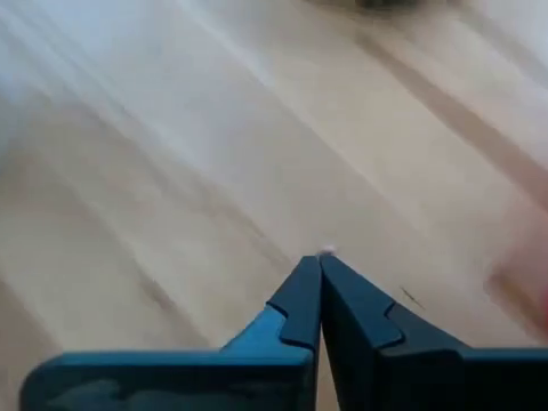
| the point at 468,268 z-depth | 5.8 inches. |
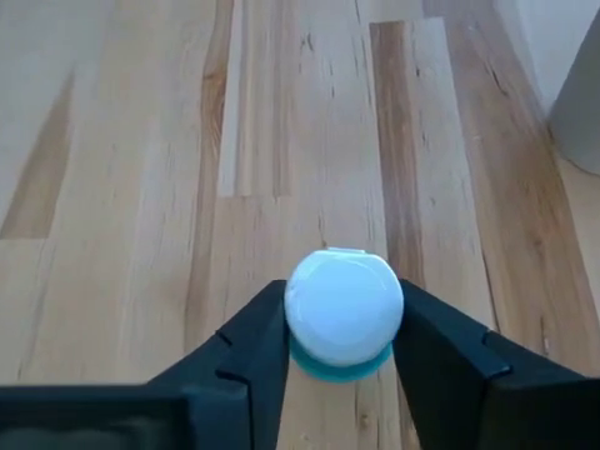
| the point at 360,370 z-depth | 3.7 inches. |
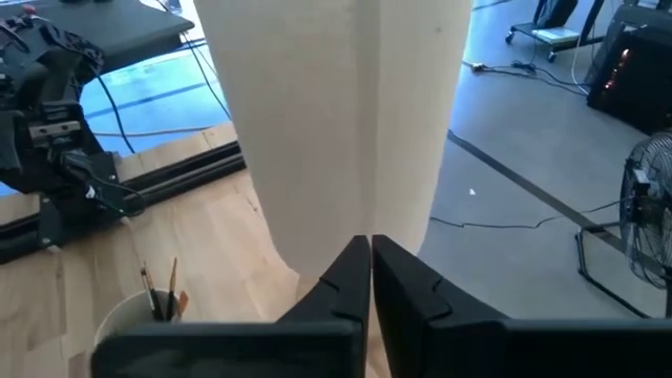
| the point at 626,212 z-depth | 52.0 inches. |
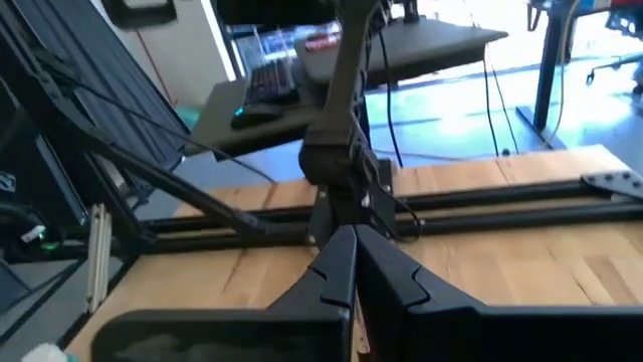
| the point at 604,93 z-depth | 99.8 inches. |
